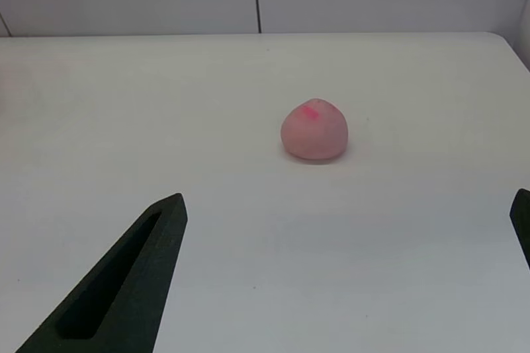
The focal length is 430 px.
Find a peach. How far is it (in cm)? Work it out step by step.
Pixel: (314, 129)
Opposite edges: (280, 130), (348, 130)
Size in the image = 348 - 280 = 68 px
True size ~ 6.5 cm
Depth = focal length * true size / size in the image = 430 * 6.5 / 68 = 41.1 cm
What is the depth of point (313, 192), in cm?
39.3
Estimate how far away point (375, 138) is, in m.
0.451
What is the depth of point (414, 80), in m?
0.539
